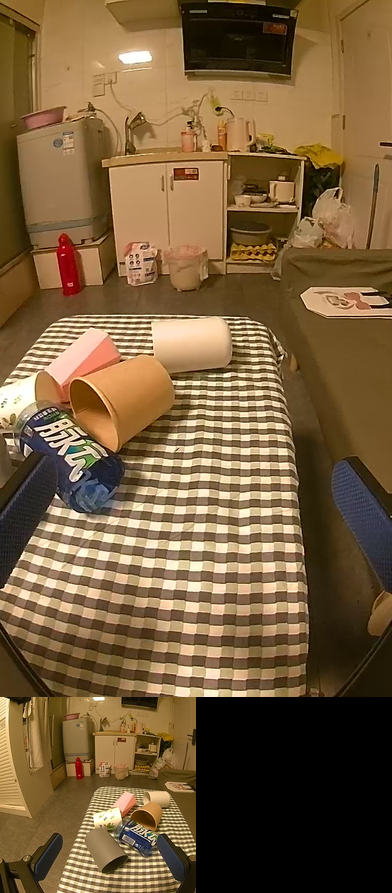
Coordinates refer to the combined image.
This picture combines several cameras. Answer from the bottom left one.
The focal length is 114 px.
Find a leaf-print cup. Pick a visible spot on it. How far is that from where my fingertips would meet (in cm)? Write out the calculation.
Where the fingertips would meet: at (109, 831), depth ≈ 13.1 cm
Leaf-print cup: at (107, 820), depth ≈ 32.4 cm
Forward = object depth - fingertip depth = 32.4 - 13.1 = 19.3 cm
Right of the fingertips ≈ -0.5 cm
Down from the fingertips ≈ 1.9 cm
Distance = √(forward² + right² + down²) = √(19.3² + (-0.5)² + 1.9²) = 19.4 cm
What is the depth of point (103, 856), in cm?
21.8
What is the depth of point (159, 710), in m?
1.641
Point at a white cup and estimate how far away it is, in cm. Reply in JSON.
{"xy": [157, 798], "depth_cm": 41.6}
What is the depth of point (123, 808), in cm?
38.3
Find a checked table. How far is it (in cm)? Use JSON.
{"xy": [132, 887], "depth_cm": 20.2}
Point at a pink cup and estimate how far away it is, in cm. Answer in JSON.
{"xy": [124, 802], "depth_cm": 39.9}
